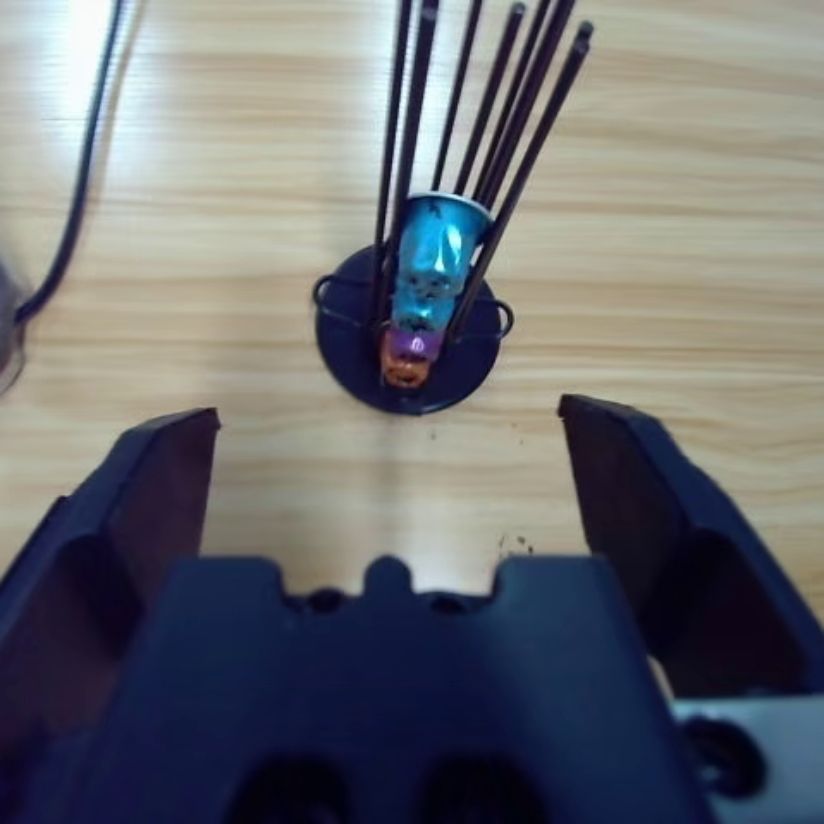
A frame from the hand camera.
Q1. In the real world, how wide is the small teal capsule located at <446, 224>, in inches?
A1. 1 inch or so.

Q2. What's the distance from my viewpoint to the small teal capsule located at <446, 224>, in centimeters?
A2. It's 18 centimeters away.

